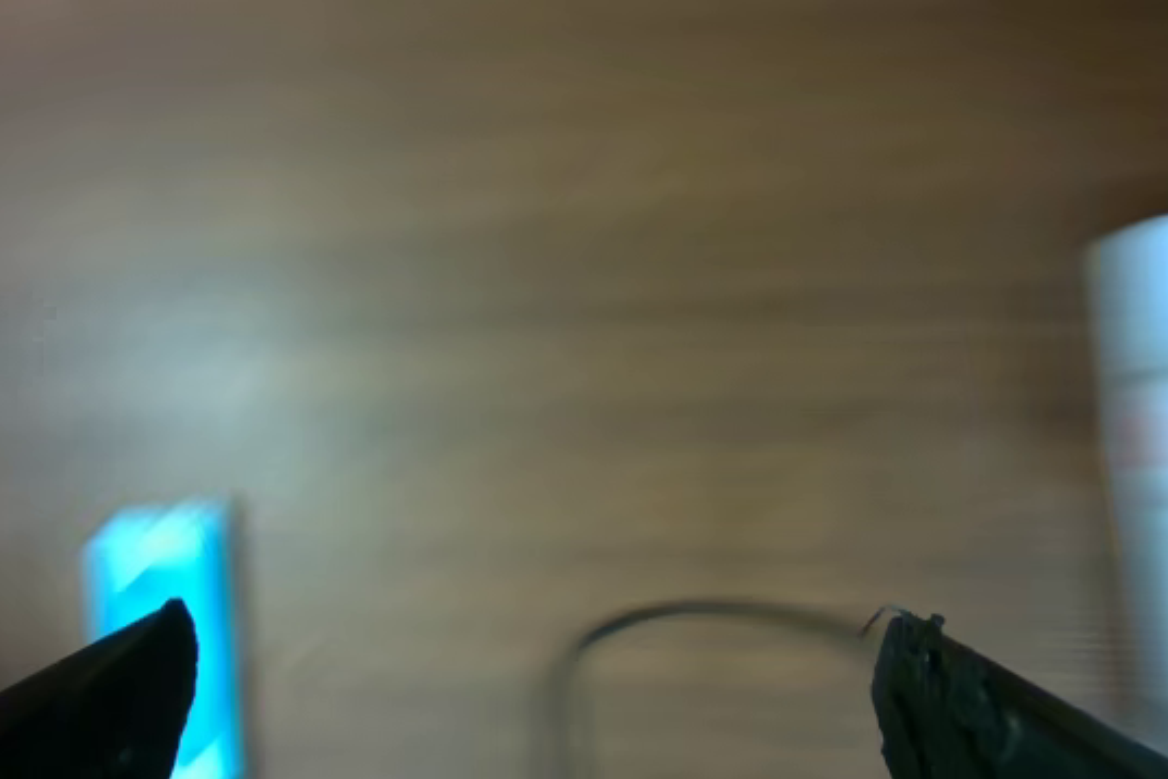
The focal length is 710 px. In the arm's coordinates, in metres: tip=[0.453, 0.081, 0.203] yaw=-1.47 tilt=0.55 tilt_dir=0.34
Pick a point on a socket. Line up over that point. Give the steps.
Socket: pixel (1164, 436)
Spot straight below the gripper: (610, 521)
Offset right in the image ≈ 0.191 m
Offset up in the image ≈ 0.035 m
Image right, in the arm's axes = (cos(yaw), sin(yaw)) = (cos(-1.47), sin(-1.47)) = (0.101, -0.995)
Image up, in the arm's axes = (-sin(yaw), cos(yaw)) = (0.995, 0.101)
Move = offset right × image right + offset up × image up = 0.191 × (0.101, -0.995) + 0.035 × (0.995, 0.101) = (0.054, -0.187) m
Target = tip + move = (0.453, 0.081) + (0.054, -0.187) = (0.507, -0.106) m
Distance to move = √(0.054² + (-0.187)²) = 0.195 m
Lined up before moving (within 0.02 m)? 0.195 ≥ 0.02, so no
